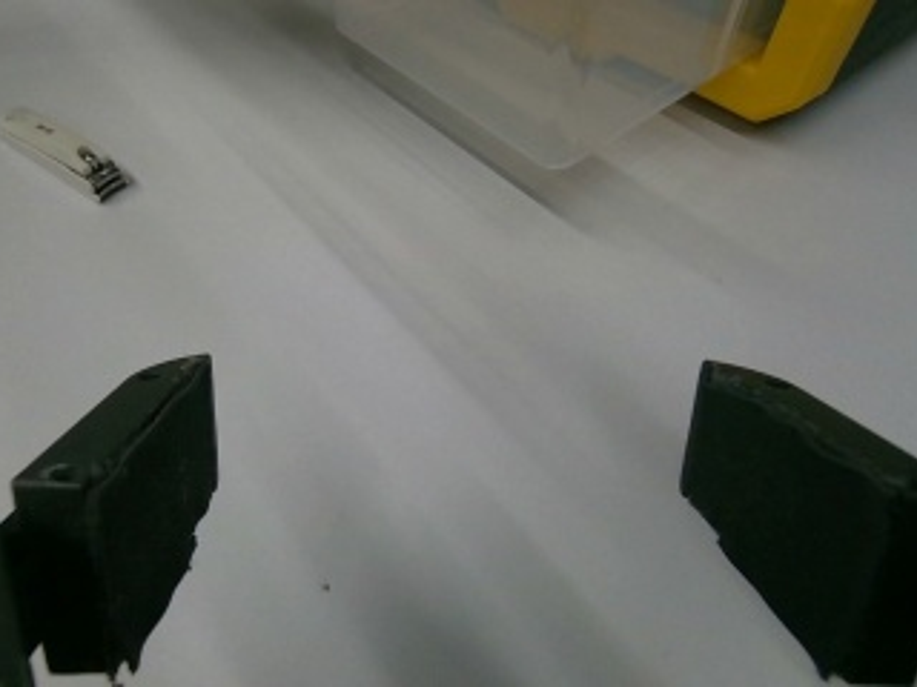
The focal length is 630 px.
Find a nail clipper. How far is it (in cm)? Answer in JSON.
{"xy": [67, 150], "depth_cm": 22.0}
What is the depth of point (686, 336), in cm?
16.3
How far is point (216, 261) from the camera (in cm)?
19.5
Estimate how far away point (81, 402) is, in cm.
16.7
